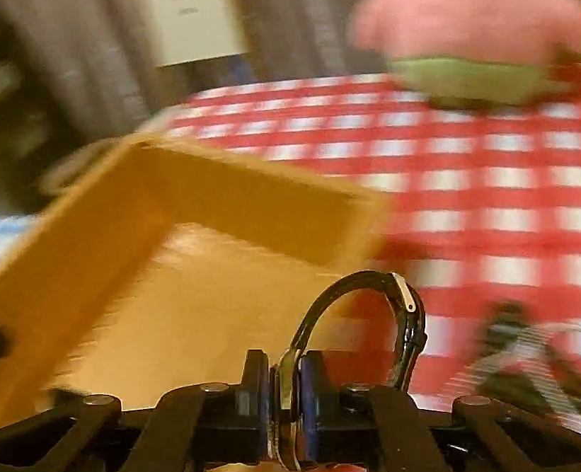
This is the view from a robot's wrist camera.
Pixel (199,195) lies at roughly 39.4 centimeters from the camera.
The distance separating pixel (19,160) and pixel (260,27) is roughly 117.2 centimeters.
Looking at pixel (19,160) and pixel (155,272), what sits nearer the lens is pixel (155,272).
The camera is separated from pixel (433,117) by 50.5 centimeters.
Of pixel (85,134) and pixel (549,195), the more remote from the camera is pixel (85,134).
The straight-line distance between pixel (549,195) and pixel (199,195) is 26.5 centimeters.
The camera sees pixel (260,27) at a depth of 151.6 centimeters.
